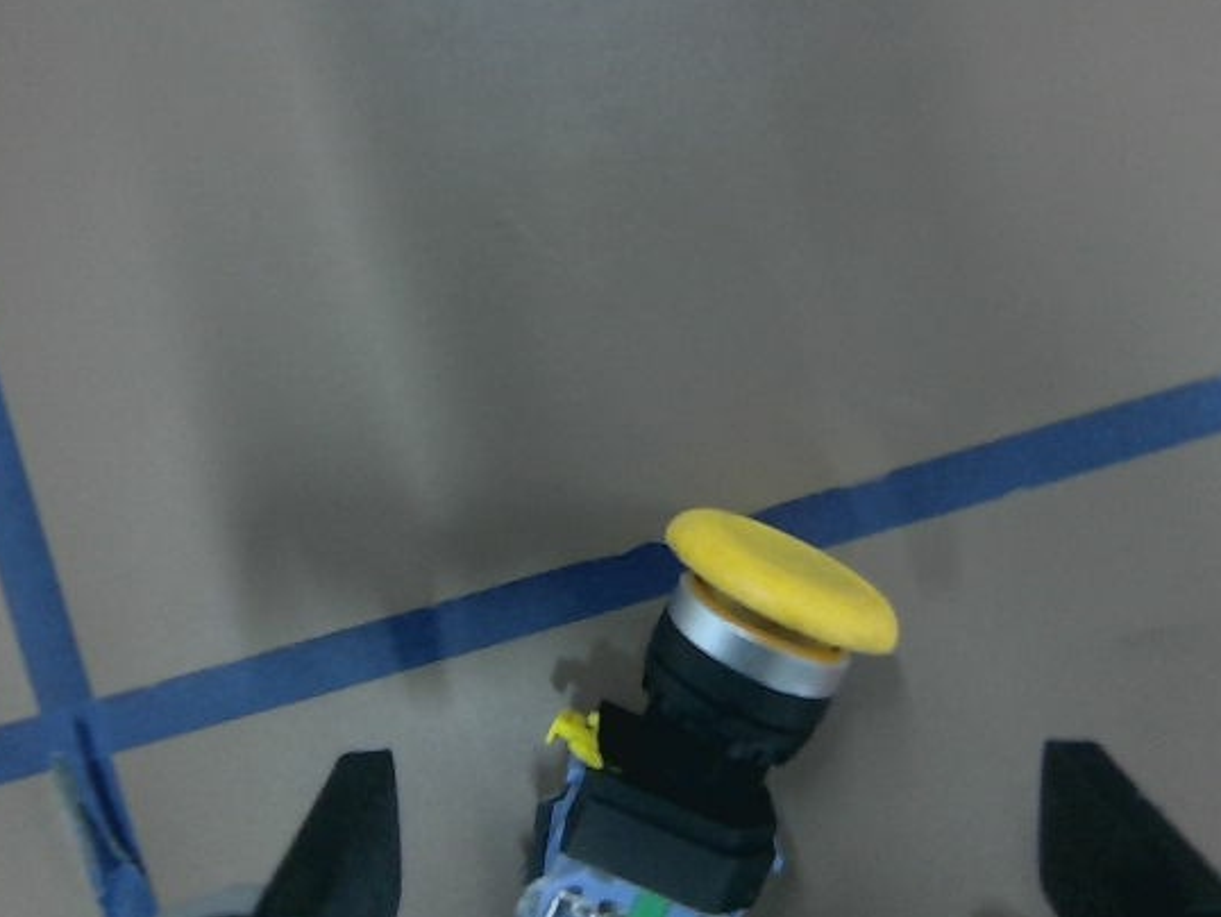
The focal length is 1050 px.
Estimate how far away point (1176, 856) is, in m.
0.11
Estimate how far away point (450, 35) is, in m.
0.18
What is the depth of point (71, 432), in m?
0.18
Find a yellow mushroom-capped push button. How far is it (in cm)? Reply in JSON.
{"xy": [754, 564], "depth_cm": 15.5}
